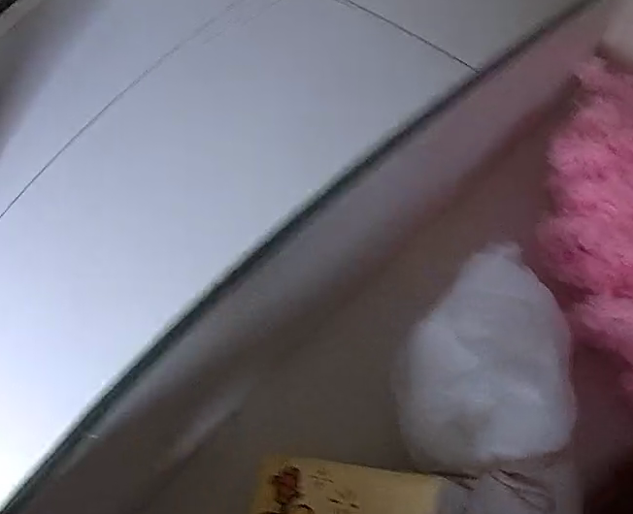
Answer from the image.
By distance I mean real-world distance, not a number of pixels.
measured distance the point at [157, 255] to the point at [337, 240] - 72.8 centimetres
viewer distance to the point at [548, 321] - 16.0 centimetres
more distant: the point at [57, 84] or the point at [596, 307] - the point at [57, 84]
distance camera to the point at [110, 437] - 13.5 centimetres
